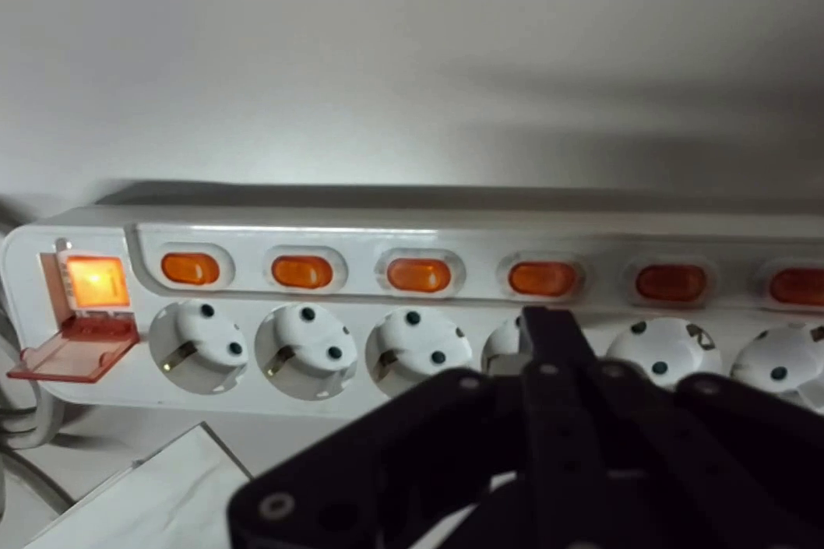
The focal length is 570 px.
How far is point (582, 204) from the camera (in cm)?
22.0
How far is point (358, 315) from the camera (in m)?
0.204
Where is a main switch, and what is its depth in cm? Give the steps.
Pixel: (98, 282)
Opposite edges: (70, 282), (124, 279)
Span in pixels = √((124 - 70)² + (282 - 279)²) = 54 px
Physical span ≈ 2.1 cm
Depth = focal length · physical span / span in pixels = 570 · 2.1 / 54 = 22.2 cm
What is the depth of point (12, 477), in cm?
29.3
